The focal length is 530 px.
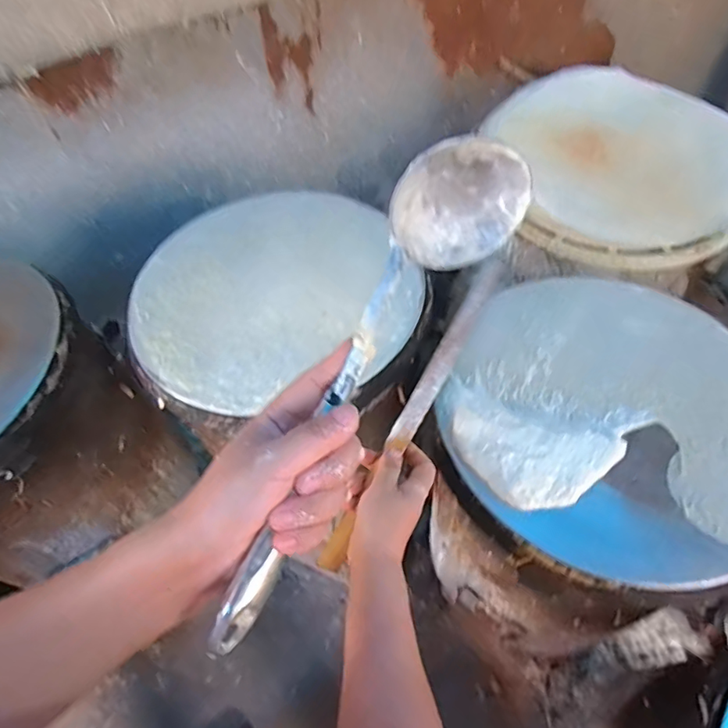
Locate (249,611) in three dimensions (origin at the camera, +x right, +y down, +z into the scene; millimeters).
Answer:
(-60, 130, 279)

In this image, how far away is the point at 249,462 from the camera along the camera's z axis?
0.903 ft

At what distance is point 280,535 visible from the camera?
0.28 metres

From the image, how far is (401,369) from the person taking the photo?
0.62 metres

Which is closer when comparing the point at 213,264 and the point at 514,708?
the point at 213,264

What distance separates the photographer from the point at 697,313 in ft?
2.13

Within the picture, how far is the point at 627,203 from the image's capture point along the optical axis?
0.75 metres

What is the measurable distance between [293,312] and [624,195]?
1.665 ft

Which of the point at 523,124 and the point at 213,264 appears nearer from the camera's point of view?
the point at 213,264

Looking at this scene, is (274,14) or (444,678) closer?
(274,14)

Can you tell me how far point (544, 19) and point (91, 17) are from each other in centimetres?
75.6

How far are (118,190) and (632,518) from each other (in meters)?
0.94

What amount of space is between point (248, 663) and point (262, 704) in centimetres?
8.8

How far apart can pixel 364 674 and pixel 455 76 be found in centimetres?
102.7

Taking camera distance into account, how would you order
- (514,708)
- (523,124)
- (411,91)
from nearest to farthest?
1. (523,124)
2. (411,91)
3. (514,708)

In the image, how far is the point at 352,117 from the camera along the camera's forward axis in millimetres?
1024

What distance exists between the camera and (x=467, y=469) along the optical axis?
1.732 ft

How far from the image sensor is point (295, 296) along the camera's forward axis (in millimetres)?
636

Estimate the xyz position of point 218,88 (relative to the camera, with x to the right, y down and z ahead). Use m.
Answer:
(-0.248, -0.468, 0.899)

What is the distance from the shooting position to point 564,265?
2.478ft

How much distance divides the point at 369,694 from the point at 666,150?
830 millimetres

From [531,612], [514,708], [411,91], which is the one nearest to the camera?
[531,612]

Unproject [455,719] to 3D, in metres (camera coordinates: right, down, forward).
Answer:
(0.203, 0.785, 1.169)
